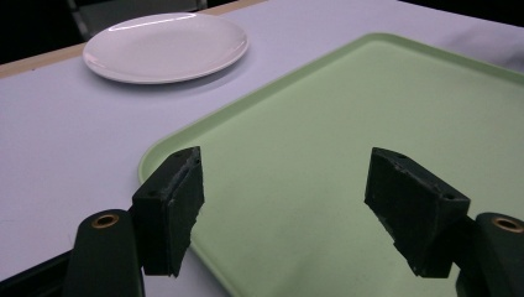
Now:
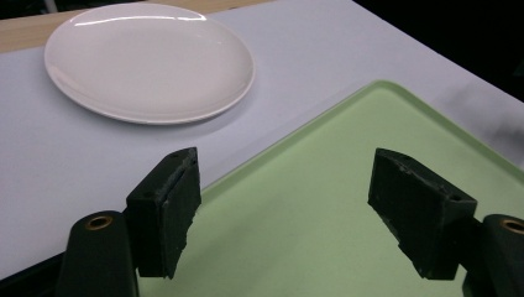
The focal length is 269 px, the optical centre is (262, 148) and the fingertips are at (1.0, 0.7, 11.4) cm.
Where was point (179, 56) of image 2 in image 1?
[186, 43]
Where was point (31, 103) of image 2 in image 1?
[75, 84]
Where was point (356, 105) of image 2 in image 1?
[349, 55]
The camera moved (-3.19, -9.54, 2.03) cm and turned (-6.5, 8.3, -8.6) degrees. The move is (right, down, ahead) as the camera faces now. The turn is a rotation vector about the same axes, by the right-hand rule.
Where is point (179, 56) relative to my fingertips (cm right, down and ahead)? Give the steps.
In image 1: (186, 43)
Lens distortion: small
With the camera's turn undone = (186, 43) rotated by (6.5, -8.3, 8.6) degrees = (157, -15)
Parallax in y = -15 − 56 = -71 px
Pixels from centre = -15 − 148 = -163 px
Depth = (focal length × move down − pixels from centre × move ahead) / parallax = (269 × (-9.54) − (-163) × 2.03) / (-71) = (-2566.26 − (-330.89)) / (-71) = -2235.37 / (-71) = 31.5 cm
Right of the camera = (x − centre x) × depth / focal length = (179 − 262) × 31.5 / 269 = -9.7 cm
Down from the camera = (y − centre y) × depth / focal length = (56 − 148) × 31.5 / 269 = -10.8 cm
Offset = (right, down, depth) − fingertips = (-9.7, -10.8, 31.5) − (1.0, 0.7, 11.4) = (-10.7, -11.5, 20.1) cm
Would the fingertips close on that exact spot? no
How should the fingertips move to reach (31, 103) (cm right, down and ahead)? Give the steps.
In image 1: (75, 84)
Lens distortion: small
With the camera's turn undone = (75, 84) rotated by (6.5, -8.3, 8.6) degrees = (17, 5)
Parallax in y = 5 − 103 = -98 px
Pixels from centre = 5 − 148 = -143 px
Depth = (focal length × move down − pixels from centre × move ahead) / parallax = (269 × (-9.54) − (-143) × 2.03) / (-98) = (-2566.26 − (-290.29)) / (-98) = -2275.97 / (-98) = 23.2 cm
Right of the camera ≈ -20.1 cm
Down from the camera ≈ -4.0 cm
Offset = (right, down, depth) − fingertips = (-20.1, -4.0, 23.2) − (1.0, 0.7, 11.4) = (-21.1, -4.7, 11.8) cm
Would the fingertips close on that exact spot? no
